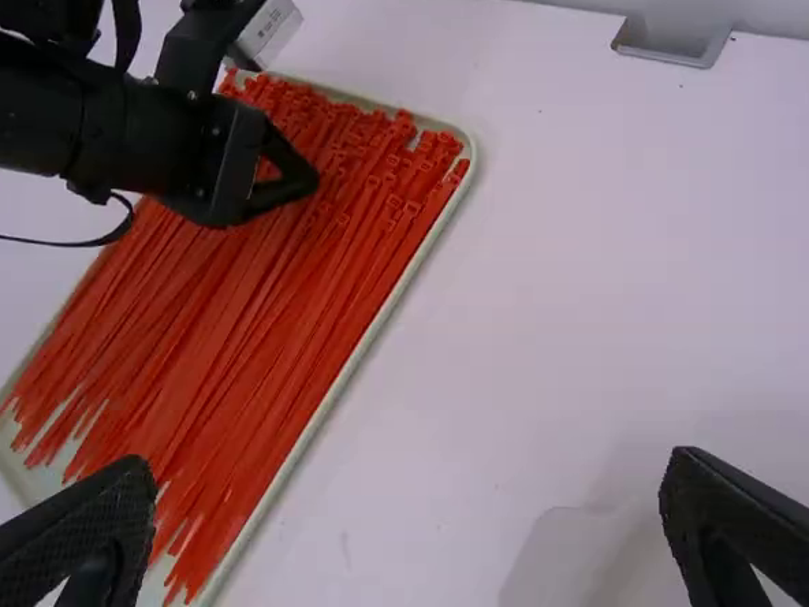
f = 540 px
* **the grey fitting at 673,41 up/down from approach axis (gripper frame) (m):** 0.064 up
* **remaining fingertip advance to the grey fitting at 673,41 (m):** 0.312
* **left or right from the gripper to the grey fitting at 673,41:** right
